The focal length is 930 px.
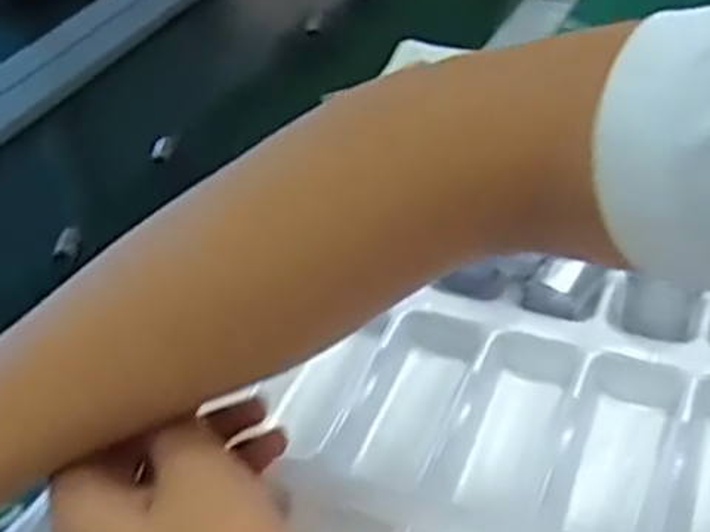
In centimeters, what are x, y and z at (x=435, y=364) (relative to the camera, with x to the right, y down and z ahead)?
(3.8, 4.5, 44.4)

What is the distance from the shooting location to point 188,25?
1263mm

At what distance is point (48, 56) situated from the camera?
87.1 centimetres

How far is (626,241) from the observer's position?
277 mm

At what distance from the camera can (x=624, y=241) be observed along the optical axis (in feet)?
0.91

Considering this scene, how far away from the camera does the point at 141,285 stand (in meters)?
0.33

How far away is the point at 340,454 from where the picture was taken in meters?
0.45

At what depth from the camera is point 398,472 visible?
0.45 meters

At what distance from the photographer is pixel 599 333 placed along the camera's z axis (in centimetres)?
41.3

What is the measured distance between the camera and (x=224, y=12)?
4.329ft

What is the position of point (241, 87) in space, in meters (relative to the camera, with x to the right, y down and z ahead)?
(-0.169, -0.267, 1.377)

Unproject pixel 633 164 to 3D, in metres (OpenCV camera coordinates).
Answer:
(0.078, -0.029, 0.260)

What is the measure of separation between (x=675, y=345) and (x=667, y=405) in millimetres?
26
